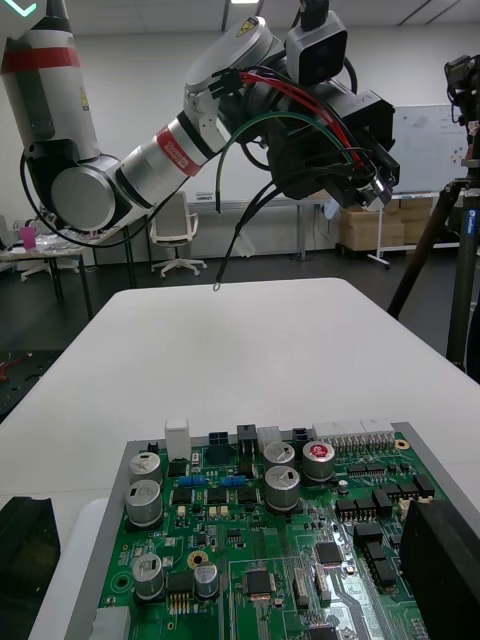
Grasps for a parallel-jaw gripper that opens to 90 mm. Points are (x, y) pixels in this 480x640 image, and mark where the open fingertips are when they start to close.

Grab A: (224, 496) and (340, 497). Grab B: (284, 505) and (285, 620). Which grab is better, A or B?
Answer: A

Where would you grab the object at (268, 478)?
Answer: [[261, 450], [310, 519]]

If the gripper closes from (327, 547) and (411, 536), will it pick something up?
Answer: Yes

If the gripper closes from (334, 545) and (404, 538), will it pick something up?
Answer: Yes

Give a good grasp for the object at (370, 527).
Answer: [[322, 536], [418, 549]]

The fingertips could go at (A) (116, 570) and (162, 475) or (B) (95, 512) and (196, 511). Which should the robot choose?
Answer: B

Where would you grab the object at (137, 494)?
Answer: [[95, 508], [198, 508]]

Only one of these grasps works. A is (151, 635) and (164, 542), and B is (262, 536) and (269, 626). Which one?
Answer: A

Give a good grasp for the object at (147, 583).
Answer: [[172, 625], [181, 548]]

